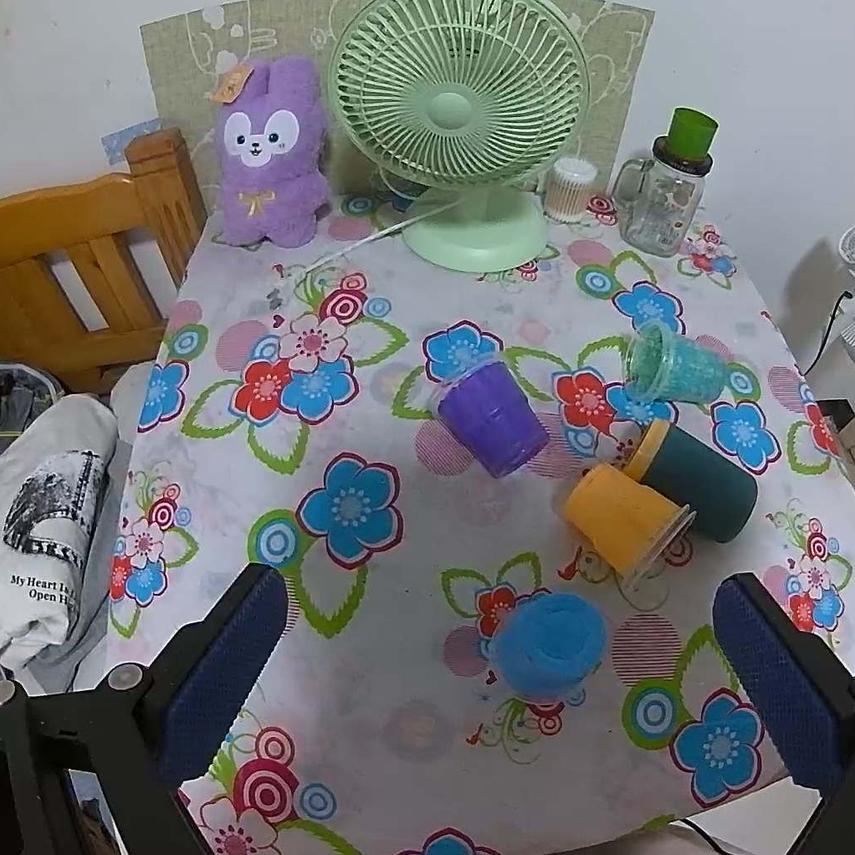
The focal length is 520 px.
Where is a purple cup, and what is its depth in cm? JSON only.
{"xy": [484, 409], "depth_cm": 38.9}
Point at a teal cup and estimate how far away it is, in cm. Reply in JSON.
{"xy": [666, 364], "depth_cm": 42.7}
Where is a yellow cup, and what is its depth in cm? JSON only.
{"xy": [628, 523], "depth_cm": 34.7}
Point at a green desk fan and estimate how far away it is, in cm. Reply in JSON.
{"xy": [457, 77], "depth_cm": 32.7}
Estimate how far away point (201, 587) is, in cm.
34.3
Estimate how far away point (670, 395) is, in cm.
45.5
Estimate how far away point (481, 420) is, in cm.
38.9
